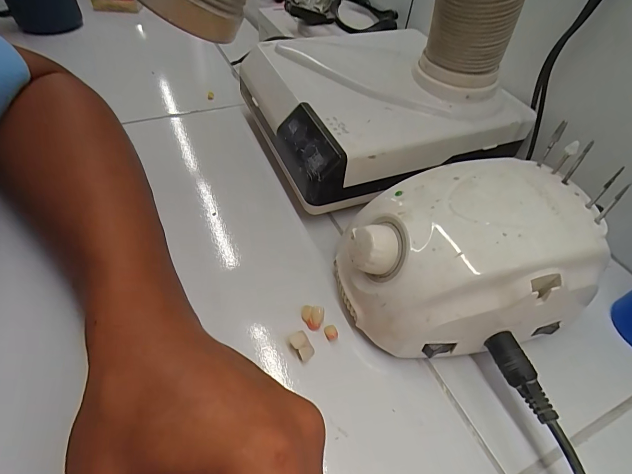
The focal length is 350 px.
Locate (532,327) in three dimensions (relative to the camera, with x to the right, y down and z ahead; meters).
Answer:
(0.128, 0.054, 0.206)

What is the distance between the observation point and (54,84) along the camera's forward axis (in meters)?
0.248

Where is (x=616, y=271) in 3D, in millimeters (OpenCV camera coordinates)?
(247, 28, 286)

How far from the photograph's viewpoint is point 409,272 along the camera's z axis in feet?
0.618

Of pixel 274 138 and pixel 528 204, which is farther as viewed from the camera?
pixel 274 138

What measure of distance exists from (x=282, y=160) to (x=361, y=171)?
68mm

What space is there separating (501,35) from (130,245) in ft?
0.948

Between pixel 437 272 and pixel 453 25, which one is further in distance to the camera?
pixel 453 25

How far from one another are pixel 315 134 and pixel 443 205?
0.111m

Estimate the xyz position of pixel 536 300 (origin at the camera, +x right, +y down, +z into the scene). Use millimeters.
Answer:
(117, 34, 185)

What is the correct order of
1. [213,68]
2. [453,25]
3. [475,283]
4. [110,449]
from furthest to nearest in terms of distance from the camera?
[213,68], [453,25], [475,283], [110,449]

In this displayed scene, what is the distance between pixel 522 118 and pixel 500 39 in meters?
0.068

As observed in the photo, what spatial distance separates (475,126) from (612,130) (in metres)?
0.142

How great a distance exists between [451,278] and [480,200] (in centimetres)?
4.9

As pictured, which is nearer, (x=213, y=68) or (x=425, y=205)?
(x=425, y=205)

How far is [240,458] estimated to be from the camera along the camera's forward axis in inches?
4.42

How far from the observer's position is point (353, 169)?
0.817 feet

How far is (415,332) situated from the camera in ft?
0.632

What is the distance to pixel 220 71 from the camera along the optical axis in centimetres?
56.3

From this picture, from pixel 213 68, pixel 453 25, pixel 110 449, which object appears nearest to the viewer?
pixel 110 449

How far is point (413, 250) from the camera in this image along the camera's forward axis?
0.613ft

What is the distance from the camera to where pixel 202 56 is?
1.760 ft

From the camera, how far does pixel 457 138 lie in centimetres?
27.3
